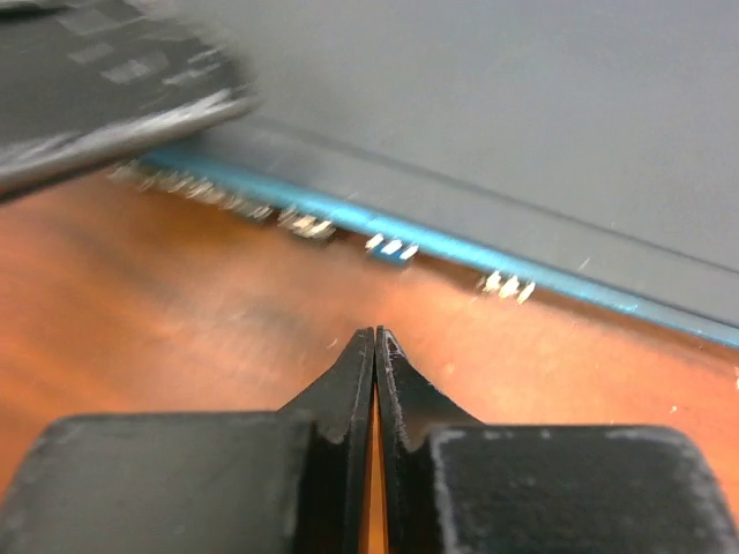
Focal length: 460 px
The spot at <714, 148> is at a depth of 0.13 m.
Of the spot at <519, 202> and the spot at <45, 499>, the one with the larger depth is the spot at <519, 202>.
Between the spot at <32, 126> and the spot at <168, 302>, the one that comes first in depth is the spot at <32, 126>.
The Euclidean distance from the spot at <519, 202> to the spot at <168, 302> measures 0.14 m.
Measured from the camera, the spot at <360, 296> is 0.18 m away.
